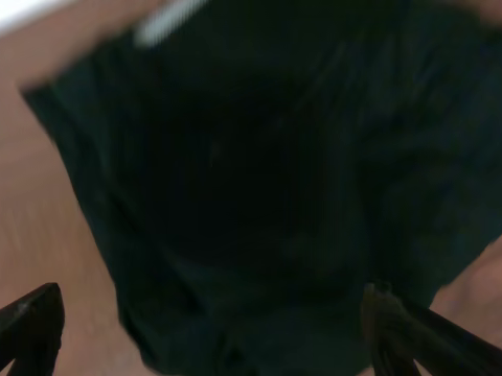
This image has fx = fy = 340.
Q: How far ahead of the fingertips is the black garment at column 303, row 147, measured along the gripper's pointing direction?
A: The axial distance from the jaws to the black garment at column 303, row 147 is 6.0 inches.
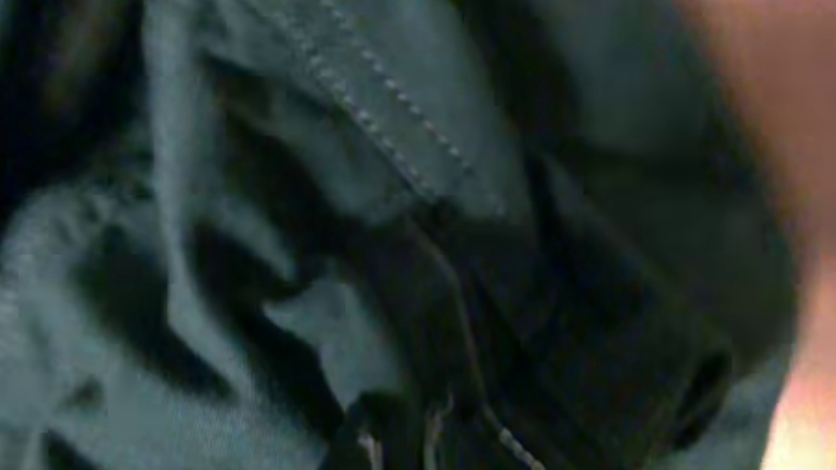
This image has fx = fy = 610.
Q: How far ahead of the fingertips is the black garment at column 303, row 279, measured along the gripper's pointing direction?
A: The axial distance from the jaws to the black garment at column 303, row 279 is 2.1 inches.
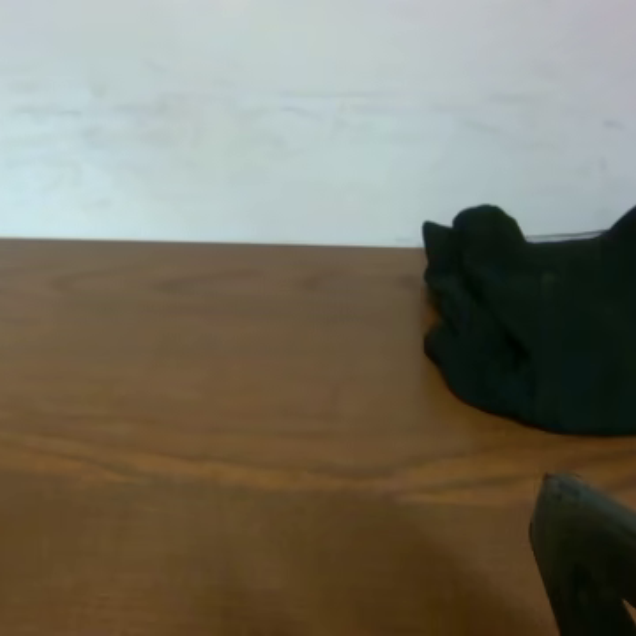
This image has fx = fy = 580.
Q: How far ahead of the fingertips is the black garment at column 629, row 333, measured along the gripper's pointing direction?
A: The axial distance from the jaws to the black garment at column 629, row 333 is 11.0 inches.
